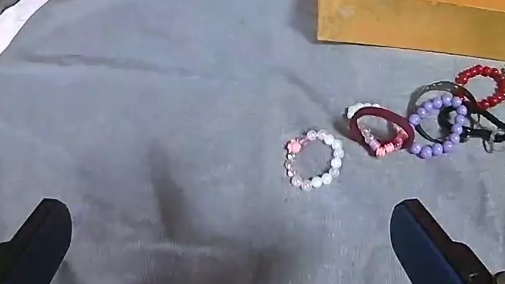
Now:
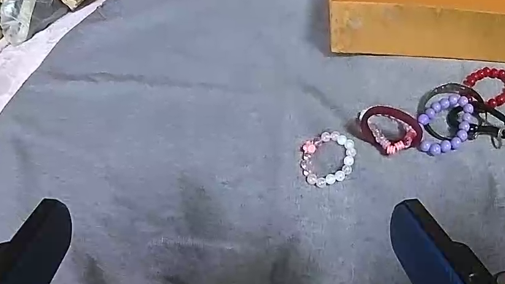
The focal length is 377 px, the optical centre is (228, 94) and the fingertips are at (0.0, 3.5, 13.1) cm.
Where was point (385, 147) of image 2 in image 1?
[374, 148]
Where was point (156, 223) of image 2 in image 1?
[131, 225]
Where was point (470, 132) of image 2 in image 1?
[462, 135]
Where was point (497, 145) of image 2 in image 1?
[489, 149]
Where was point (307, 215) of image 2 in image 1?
[292, 219]
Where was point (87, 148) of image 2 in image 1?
[57, 140]
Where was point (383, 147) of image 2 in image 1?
[372, 148]
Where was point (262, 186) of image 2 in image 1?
[243, 186]
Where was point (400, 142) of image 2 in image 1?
[390, 143]
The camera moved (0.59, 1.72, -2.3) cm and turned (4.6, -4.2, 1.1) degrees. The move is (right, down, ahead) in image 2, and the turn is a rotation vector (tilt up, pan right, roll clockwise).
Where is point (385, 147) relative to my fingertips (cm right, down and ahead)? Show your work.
Match in image 1: (374, 148)
Lens distortion: large, but it mostly cancels out here
With the camera's turn undone = (374, 148) rotated by (-4.6, 4.2, -1.1) degrees = (411, 178)
Parallax in y = 178 - 147 = 31 px
Pixels from centre = 178 - 94 = 84 px
Depth = (focal length × move down - pixels from centre × move ahead) / parallax = (377 × 1.72 - 84 × (-2.3)) / 31 = (648.44 - (-193.2)) / 31 = 841.64 / 31 = 27.1 cm
Right of the camera ≈ 12.1 cm
Down from the camera ≈ 4.1 cm
Offset = (right, down, depth) - fingertips = (12.1, 4.1, 27.1) - (0.0, 3.5, 13.1) = (12.1, 0.6, 14.0) cm
Would closing now pinch that exact spot? no
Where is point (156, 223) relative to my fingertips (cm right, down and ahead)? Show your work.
Match in image 1: (131, 225)
Lens distortion: large, but it mostly cancels out here
With the camera's turn undone = (131, 225) rotated by (-4.6, 4.2, -1.1) degrees = (160, 259)
Parallax in y = 259 - 223 = 36 px
Pixels from centre = 259 - 94 = 165 px
Depth = (focal length × move down - pixels from centre × move ahead) / parallax = (377 × 1.72 - 165 × (-2.3)) / 36 = (648.44 - (-379.5)) / 36 = 1027.94 / 36 = 28.6 cm
Right of the camera ≈ -5.8 cm
Down from the camera ≈ 10.3 cm
Offset = (right, down, depth) - fingertips = (-5.8, 10.3, 28.6) - (0.0, 3.5, 13.1) = (-5.8, 6.8, 15.5) cm
Would closing now pinch that exact spot? no
